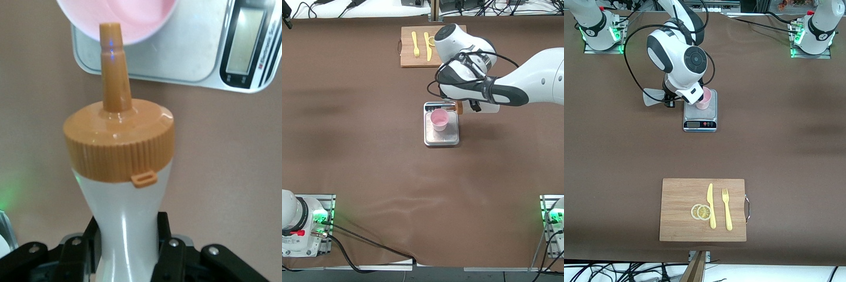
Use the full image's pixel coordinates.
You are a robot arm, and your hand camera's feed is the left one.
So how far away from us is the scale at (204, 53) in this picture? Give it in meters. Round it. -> 0.21 m.
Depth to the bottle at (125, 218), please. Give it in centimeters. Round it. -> 10 cm.
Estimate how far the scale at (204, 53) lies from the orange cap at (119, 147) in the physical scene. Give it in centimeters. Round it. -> 16 cm.
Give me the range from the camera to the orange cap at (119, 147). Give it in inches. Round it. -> 3 in.
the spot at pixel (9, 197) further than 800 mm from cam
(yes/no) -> No.
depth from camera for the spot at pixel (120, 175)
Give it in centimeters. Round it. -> 9 cm.
